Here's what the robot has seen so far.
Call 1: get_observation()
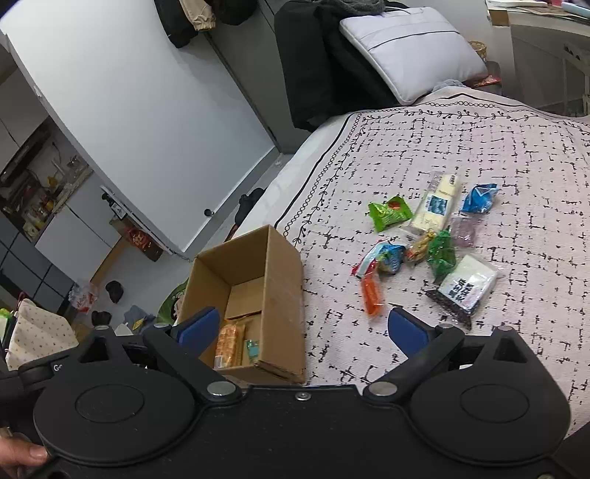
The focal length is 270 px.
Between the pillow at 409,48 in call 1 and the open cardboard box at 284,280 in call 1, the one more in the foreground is the open cardboard box.
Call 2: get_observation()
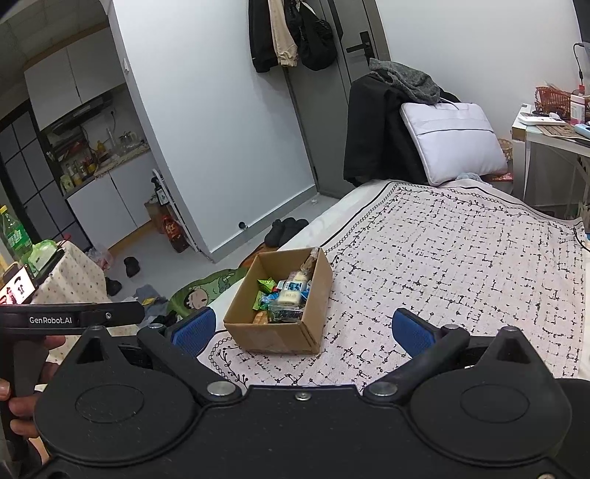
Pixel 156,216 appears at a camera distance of 2034 mm.
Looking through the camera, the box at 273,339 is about 450 mm away.
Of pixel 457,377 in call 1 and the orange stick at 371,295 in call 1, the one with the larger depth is the orange stick at 371,295 in call 1.
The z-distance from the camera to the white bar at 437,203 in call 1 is 348 mm.
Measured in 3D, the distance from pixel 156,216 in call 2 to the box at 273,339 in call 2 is 1994 mm.
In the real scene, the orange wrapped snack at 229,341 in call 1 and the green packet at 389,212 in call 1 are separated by 298 mm, point to point.
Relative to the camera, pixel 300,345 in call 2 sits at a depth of 445 mm.
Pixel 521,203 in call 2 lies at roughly 577 mm from the camera.
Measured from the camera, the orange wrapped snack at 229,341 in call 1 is 372 mm away.
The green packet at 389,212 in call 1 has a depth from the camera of 384 mm.
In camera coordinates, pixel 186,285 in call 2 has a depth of 1529 mm.
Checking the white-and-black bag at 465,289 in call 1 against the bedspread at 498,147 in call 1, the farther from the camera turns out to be the bedspread.
